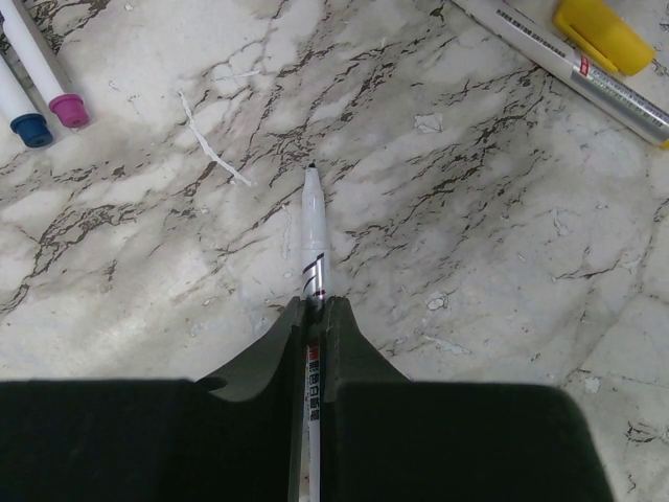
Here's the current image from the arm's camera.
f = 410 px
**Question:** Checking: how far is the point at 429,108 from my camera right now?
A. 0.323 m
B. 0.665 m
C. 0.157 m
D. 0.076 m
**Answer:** C

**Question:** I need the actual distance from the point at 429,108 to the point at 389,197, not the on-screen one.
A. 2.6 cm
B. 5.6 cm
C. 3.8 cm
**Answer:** C

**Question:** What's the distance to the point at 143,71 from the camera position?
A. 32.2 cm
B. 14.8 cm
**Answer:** B

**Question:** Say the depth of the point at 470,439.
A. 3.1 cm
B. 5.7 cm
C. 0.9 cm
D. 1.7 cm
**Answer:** A

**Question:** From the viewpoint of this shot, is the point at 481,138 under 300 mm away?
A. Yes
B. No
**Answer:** A

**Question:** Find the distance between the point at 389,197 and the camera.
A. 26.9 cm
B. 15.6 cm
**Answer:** B

